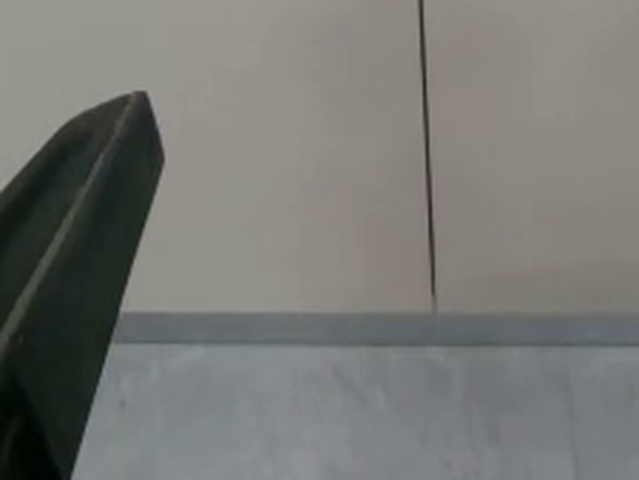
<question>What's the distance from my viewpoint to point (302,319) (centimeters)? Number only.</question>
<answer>87.6</answer>
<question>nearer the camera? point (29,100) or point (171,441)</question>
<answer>point (29,100)</answer>
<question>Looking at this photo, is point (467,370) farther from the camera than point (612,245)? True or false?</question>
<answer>true</answer>
